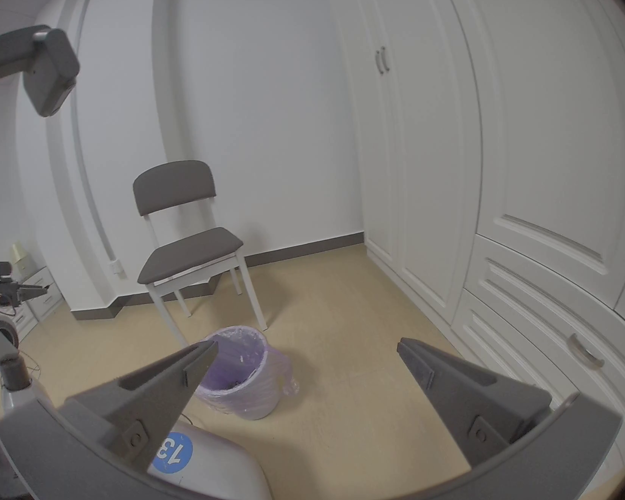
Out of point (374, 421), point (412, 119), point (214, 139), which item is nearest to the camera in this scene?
point (374, 421)

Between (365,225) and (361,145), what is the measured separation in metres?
0.478

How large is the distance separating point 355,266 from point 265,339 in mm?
858

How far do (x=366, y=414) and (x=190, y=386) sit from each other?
63.0 centimetres

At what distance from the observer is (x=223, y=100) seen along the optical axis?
0.963m

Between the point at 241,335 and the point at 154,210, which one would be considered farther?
the point at 154,210

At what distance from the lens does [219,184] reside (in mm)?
1171

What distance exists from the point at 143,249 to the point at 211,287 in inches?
19.78

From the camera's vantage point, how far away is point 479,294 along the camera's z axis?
464 millimetres

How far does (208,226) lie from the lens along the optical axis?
4.075 ft

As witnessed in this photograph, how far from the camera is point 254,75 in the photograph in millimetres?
936

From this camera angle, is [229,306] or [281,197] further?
[281,197]

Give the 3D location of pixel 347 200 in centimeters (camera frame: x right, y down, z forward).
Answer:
(25.9, -35.9, 139.2)

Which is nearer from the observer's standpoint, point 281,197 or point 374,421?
point 374,421

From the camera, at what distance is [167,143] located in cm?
81.8

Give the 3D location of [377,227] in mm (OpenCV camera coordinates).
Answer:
(366, -127, 1075)

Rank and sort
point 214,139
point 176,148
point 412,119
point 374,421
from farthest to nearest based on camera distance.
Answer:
point 214,139 > point 176,148 > point 412,119 > point 374,421

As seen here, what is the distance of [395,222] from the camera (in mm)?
871

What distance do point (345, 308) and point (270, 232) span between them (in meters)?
0.762

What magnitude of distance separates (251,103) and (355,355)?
145.2 cm

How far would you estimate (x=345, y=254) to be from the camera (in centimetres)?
143.1

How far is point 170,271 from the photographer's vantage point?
53.3 cm

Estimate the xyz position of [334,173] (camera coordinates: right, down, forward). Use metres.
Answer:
(0.155, -0.528, 1.295)
